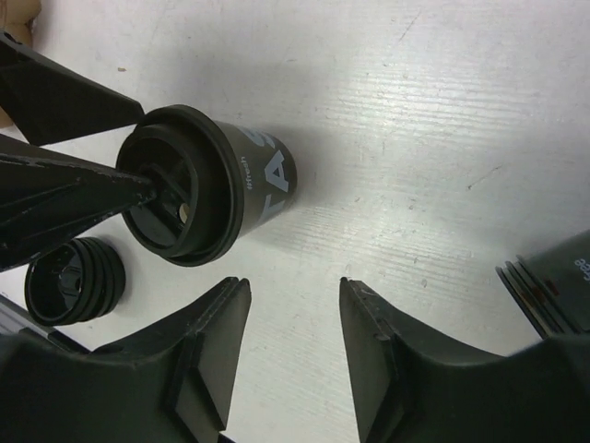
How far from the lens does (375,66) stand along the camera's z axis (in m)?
0.228

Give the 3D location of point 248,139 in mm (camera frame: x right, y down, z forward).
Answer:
(-26, -46, 210)

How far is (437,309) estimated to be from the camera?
0.236 metres

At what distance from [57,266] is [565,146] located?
449mm

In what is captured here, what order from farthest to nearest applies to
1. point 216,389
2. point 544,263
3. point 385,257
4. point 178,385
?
point 385,257, point 544,263, point 216,389, point 178,385

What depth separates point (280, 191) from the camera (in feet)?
0.780

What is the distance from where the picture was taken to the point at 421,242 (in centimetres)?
23.3

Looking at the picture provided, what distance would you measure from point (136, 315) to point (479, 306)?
1.124ft

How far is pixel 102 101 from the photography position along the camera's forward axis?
0.775ft

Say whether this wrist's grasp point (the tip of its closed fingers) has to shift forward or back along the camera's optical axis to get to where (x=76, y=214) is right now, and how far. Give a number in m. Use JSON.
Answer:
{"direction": "forward", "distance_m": 0.030}

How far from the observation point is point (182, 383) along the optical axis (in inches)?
2.71

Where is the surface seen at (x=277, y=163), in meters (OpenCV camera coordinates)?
(-0.010, -0.036, 0.234)

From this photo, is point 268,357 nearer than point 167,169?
No

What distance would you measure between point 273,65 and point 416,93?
0.105m

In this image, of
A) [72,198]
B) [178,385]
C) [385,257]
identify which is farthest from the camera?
[385,257]

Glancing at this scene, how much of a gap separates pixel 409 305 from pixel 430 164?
0.309ft

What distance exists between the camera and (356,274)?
260 millimetres

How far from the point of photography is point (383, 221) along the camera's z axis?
0.243 m

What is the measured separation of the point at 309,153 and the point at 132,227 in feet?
0.421

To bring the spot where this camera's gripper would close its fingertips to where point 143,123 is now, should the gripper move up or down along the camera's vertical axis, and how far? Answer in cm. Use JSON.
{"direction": "up", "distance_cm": 7.3}

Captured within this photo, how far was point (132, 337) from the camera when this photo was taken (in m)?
0.080

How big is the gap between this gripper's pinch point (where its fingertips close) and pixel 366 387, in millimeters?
62

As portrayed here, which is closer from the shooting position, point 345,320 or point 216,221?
point 345,320

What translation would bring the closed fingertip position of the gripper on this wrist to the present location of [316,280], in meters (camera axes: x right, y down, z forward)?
(0.021, 0.027, 0.128)

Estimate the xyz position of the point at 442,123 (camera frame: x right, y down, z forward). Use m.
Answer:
(0.089, -0.058, 0.215)

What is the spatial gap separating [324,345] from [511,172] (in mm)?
179

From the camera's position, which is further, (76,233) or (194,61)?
(194,61)
